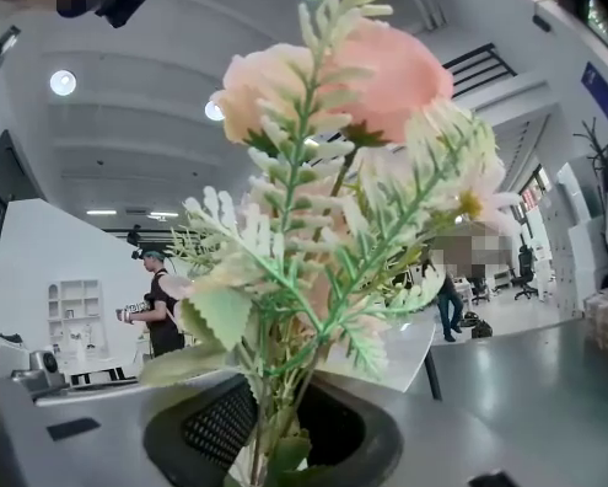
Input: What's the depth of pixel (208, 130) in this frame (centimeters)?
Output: 421
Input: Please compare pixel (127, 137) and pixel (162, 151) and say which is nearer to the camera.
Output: pixel (127, 137)
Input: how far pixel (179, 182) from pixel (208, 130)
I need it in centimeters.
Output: 193
